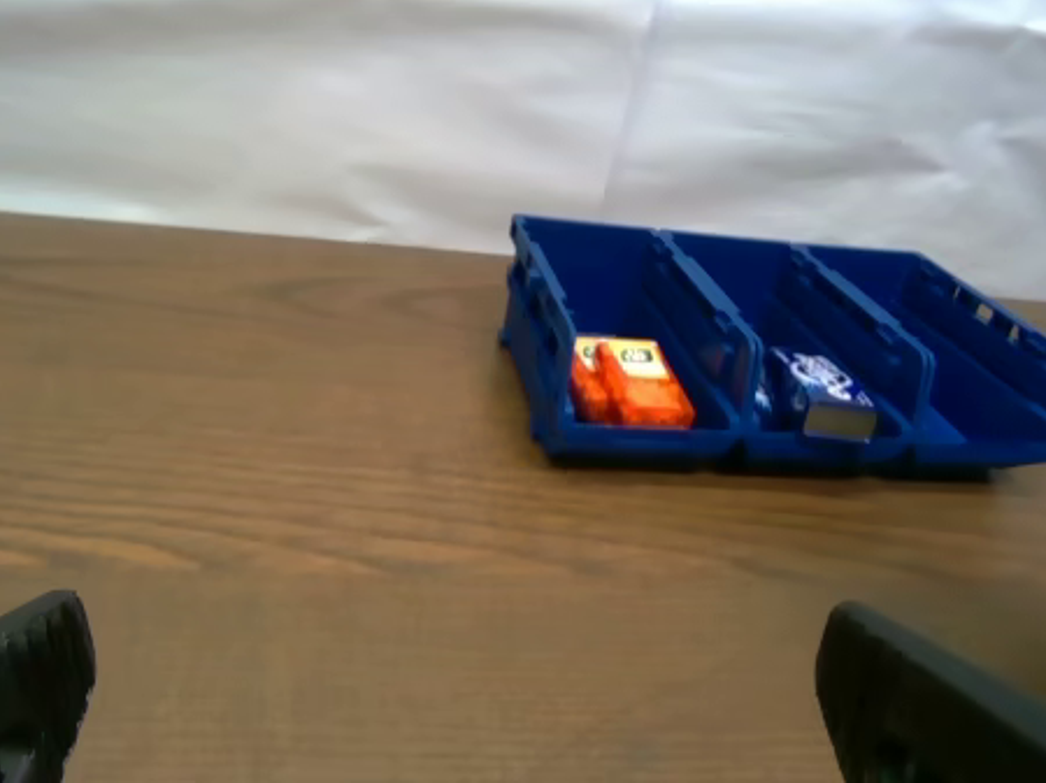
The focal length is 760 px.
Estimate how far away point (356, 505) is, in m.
0.35
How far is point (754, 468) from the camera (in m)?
0.42
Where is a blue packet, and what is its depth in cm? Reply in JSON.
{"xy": [819, 403], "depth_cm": 37.6}
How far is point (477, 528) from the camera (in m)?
0.35
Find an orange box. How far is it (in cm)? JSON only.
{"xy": [645, 391], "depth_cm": 38.7}
